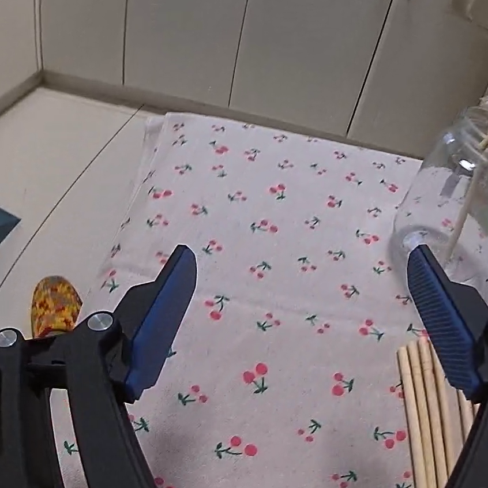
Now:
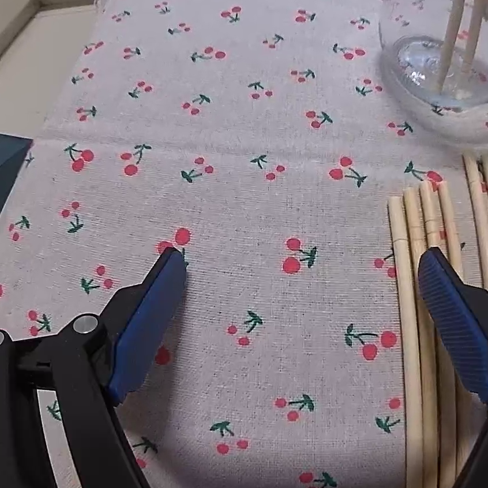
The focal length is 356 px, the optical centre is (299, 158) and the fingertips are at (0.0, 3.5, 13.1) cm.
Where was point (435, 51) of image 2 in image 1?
[427, 237]
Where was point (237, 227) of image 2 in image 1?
[301, 364]
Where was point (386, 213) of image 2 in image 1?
[396, 357]
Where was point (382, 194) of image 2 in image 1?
[393, 345]
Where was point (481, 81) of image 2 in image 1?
[459, 261]
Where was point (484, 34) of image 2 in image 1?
[466, 225]
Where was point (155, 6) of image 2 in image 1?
[212, 167]
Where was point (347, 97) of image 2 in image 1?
[368, 275]
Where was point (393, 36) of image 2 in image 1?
[399, 225]
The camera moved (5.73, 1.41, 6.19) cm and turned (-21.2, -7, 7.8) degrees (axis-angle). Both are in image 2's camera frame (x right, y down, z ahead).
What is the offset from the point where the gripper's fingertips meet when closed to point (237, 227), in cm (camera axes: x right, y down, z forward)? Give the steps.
Same point in image 1: (301, 364)
Lens distortion: large, but it has little effect on this depth
Corrected for the turn = (301, 364) rotated by (21.2, 7, -7.8) degrees = (359, 210)
Shift in x = 359 − 237 = 122 px
Pixels from centre = 359 − 299 = 60 px
Depth = (focal length × move right − pixels from centre × move ahead) / shift = (356 × 5.73 − 60 × 6.19) / 122 = (2039.88 − 371.4) / 122 = 1668.48 / 122 = 13.7 cm
Right of the camera = (x − centre x) × depth / focal length = (237 − 299) × 13.7 / 356 = -2.4 cm
Down from the camera = (y − centre y) × depth / focal length = (227 − 158) × 13.7 / 356 = 2.7 cm
From the fingertips = (right, down, depth) − fingertips = (-2.4, 2.7, 13.7) − (0.0, 3.5, 13.1) = (-2.4, -0.8, 0.6) cm
Between the fingers? maybe
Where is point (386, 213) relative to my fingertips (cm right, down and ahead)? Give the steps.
Same point in image 1: (396, 357)
Lens distortion: too large to triangulate
Estimated depth ≈ 14.2 cm
Right of the camera ≈ 3.6 cm
Down from the camera ≈ 2.3 cm
From the fingertips = (right, down, depth) − fingertips = (3.6, 2.3, 14.2) − (0.0, 3.5, 13.1) = (3.6, -1.2, 1.1) cm
Between the fingers? maybe
